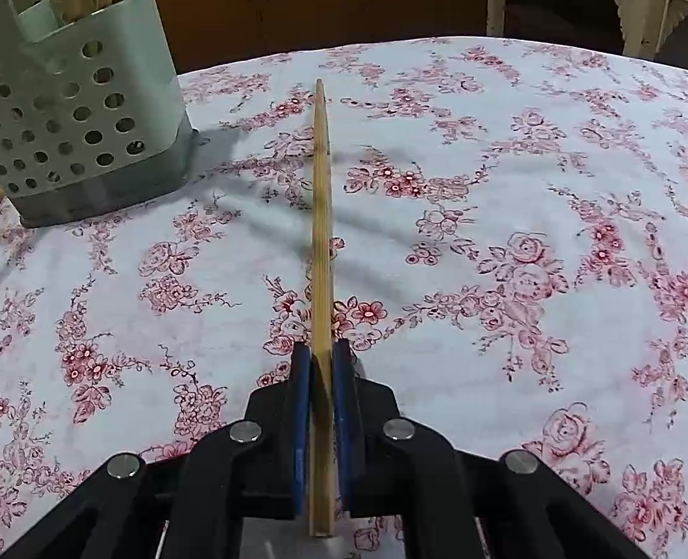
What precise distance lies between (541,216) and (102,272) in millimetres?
212

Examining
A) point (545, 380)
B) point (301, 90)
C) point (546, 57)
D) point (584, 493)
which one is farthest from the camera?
point (546, 57)

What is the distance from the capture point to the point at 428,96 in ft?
0.79

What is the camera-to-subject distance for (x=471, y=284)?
0.15 metres

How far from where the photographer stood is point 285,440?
81 mm

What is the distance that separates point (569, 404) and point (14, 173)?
0.29 m

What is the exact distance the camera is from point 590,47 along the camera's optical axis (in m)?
0.82

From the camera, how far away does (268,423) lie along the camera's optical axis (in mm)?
88

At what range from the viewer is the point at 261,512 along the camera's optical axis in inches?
2.68

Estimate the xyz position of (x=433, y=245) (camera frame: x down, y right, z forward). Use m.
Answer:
(-0.014, 0.038, 0.163)

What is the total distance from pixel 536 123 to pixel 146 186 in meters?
0.24

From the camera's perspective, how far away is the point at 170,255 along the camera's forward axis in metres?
0.17

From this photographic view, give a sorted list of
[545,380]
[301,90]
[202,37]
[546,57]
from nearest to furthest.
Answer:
[545,380], [301,90], [546,57], [202,37]

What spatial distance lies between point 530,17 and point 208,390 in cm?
126.2

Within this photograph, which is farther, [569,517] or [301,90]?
[301,90]

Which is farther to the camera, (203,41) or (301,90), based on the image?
(203,41)

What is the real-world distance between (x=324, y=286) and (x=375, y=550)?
3.75 inches

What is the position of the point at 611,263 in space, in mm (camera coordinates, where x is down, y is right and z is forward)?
(-5, 122, 150)

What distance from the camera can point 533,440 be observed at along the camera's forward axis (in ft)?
0.37

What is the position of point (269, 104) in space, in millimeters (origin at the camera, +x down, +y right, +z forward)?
(-117, -49, 245)

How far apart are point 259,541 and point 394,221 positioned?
5.38 inches

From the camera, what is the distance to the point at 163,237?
6.97 inches

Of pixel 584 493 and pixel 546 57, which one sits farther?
pixel 546 57
